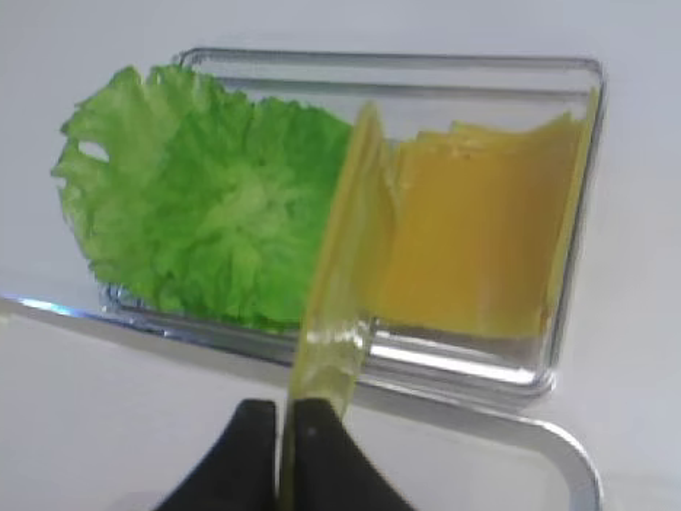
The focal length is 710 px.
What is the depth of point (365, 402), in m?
0.333
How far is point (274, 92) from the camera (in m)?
0.369
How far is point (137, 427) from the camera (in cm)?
37.2
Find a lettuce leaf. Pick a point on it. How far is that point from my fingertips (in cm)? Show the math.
Where the fingertips would meet: at (285, 452), depth ≈ 12.2 cm
Lettuce leaf: at (204, 211), depth ≈ 33.3 cm
Ahead = object depth − fingertip depth = 33.3 − 12.2 = 21.1 cm
Right of the fingertips ≈ -3.9 cm
Down from the fingertips ≈ -7.0 cm
Straight-line distance = √(ahead² + right² + down²) = √(21.1² + (-3.9)² + (-7.0)²) = 22.6 cm
